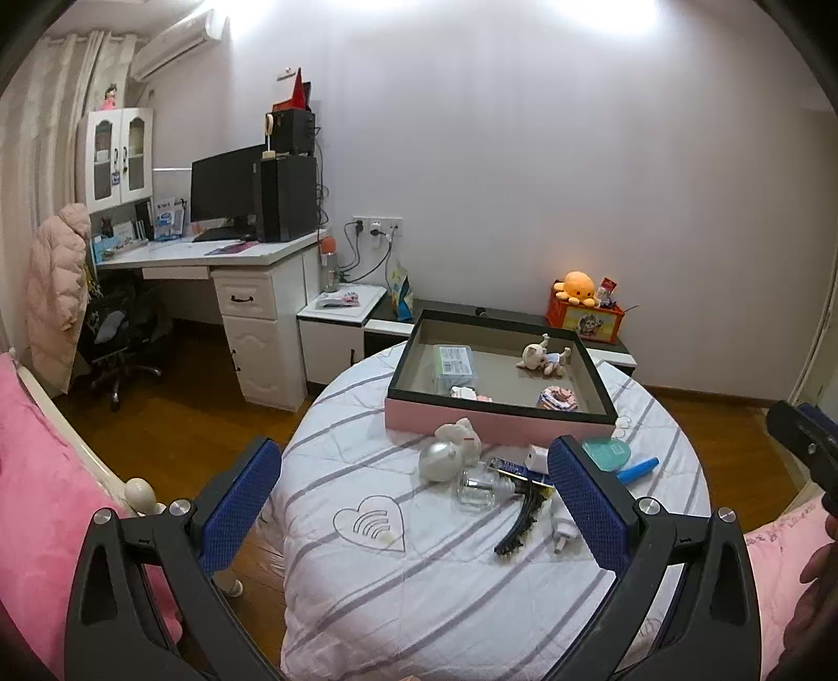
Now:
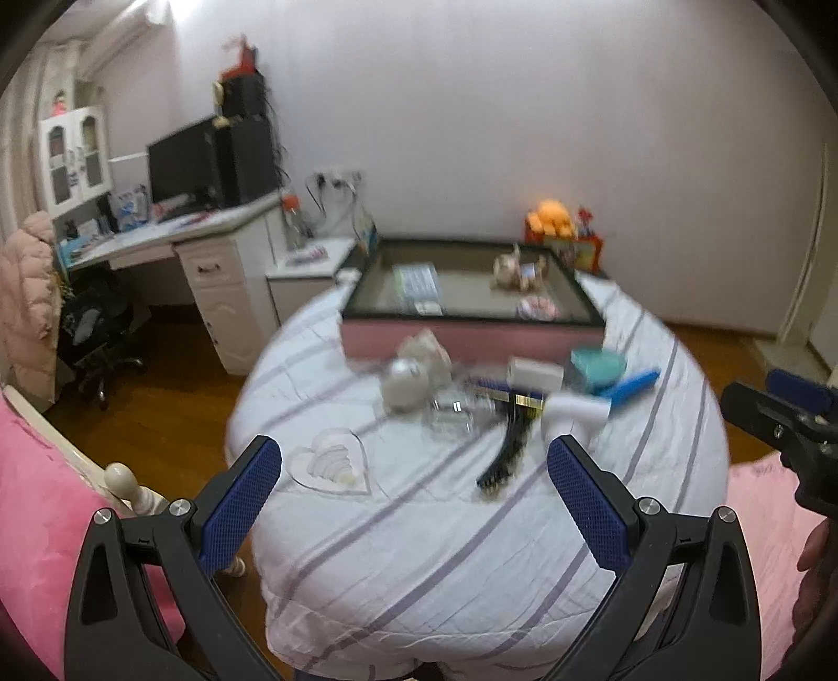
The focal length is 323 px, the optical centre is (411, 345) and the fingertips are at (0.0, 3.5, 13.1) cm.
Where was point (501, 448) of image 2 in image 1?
[516, 522]
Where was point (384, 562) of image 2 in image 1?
[413, 608]
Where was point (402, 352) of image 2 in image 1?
[440, 434]
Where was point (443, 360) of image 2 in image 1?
[475, 444]
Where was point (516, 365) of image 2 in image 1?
[536, 452]
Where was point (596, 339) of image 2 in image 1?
[607, 428]
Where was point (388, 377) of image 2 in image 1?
[427, 456]
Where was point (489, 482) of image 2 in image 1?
[504, 550]
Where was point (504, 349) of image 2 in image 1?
[526, 434]
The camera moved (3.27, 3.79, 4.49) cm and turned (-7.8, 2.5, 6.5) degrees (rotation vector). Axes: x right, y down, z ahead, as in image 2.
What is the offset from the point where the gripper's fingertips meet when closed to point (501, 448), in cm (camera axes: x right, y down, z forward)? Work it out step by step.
Match in image 1: (516, 522)
Lens distortion: too large to triangulate
Depth: about 24.1 cm
Right of the camera: about 7.2 cm
Down from the camera: about 8.2 cm
From the fingertips = (right, down, depth) - fingertips = (7.2, 8.2, 24.1) - (0.0, 3.5, 13.1) = (7.2, 4.7, 11.0) cm
If I closed now, would that point be between the fingertips? no
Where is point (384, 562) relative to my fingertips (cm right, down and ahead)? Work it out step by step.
Match in image 1: (413, 608)
Lens distortion: too large to triangulate
Depth: about 17.5 cm
Right of the camera: about -1.7 cm
Down from the camera: about 14.2 cm
From the fingertips = (right, down, depth) - fingertips = (-1.7, 14.2, 17.5) - (0.0, 3.5, 13.1) = (-1.7, 10.7, 4.4) cm
If I closed now, would that point be between the fingertips? no
